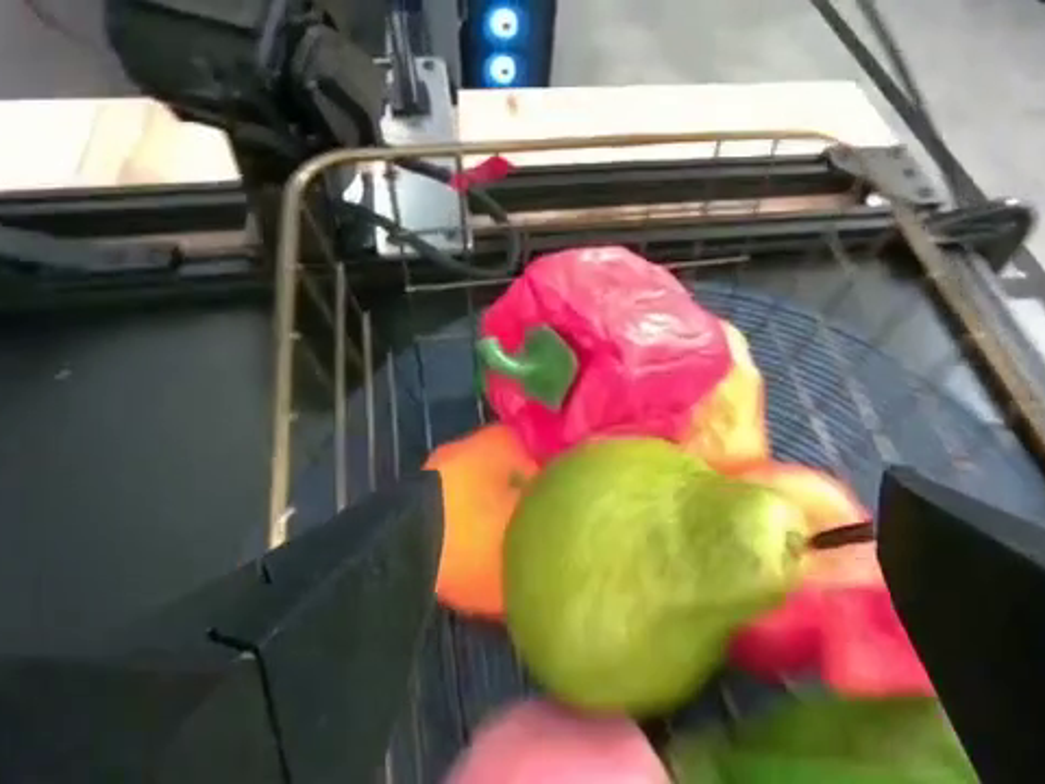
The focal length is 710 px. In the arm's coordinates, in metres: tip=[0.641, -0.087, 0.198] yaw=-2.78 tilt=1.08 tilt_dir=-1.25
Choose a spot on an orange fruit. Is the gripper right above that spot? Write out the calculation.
Orange fruit: pixel (477, 523)
Spot straight below the gripper: (627, 667)
Offset right in the picture ≈ -0.043 m
Offset up in the picture ≈ 0.055 m
Picture right, in the arm's axes = (cos(yaw), sin(yaw)) = (cos(-2.78), sin(-2.78)) = (-0.935, -0.354)
Picture up, in the arm's axes = (-sin(yaw), cos(yaw)) = (0.354, -0.935)
Move = offset right × picture right + offset up × picture up = -0.043 × (-0.935, -0.354) + 0.055 × (0.354, -0.935) = (0.060, -0.036) m
New position = tip + move = (0.641, -0.087) + (0.060, -0.036) = (0.701, -0.123) m
Length of the move = √(0.060² + (-0.036)²) = 0.070 m
Lined up (within 0.02 m)? 0.070 ≥ 0.02, so no
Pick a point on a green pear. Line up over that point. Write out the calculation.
Green pear: pixel (645, 569)
Spot straight below the gripper: (627, 667)
Offset right in the picture ≈ 0.003 m
Offset up in the picture ≈ 0.019 m
Picture right, in the arm's axes = (cos(yaw), sin(yaw)) = (cos(-2.78), sin(-2.78)) = (-0.935, -0.354)
Picture up, in the arm's axes = (-sin(yaw), cos(yaw)) = (0.354, -0.935)
Move = offset right × picture right + offset up × picture up = 0.003 × (-0.935, -0.354) + 0.019 × (0.354, -0.935) = (0.004, -0.019) m
New position = tip + move = (0.641, -0.087) + (0.004, -0.019) = (0.645, -0.106) m
Length of the move = √(0.004² + (-0.019)²) = 0.019 m
Lined up to begin with (within 0.02 m)? 0.019 < 0.02, so yes
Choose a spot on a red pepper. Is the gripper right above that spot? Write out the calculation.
Red pepper: pixel (612, 347)
Spot straight below the gripper: (627, 667)
Offset right in the picture ≈ -0.006 m
Offset up in the picture ≈ 0.078 m
Picture right, in the arm's axes = (cos(yaw), sin(yaw)) = (cos(-2.78), sin(-2.78)) = (-0.935, -0.354)
Picture up, in the arm's axes = (-sin(yaw), cos(yaw)) = (0.354, -0.935)
Move = offset right × picture right + offset up × picture up = -0.006 × (-0.935, -0.354) + 0.078 × (0.354, -0.935) = (0.033, -0.071) m
New position = tip + move = (0.641, -0.087) + (0.033, -0.071) = (0.674, -0.158) m
Length of the move = √(0.033² + (-0.071)²) = 0.078 m
Lined up (within 0.02 m)? 0.078 ≥ 0.02, so no
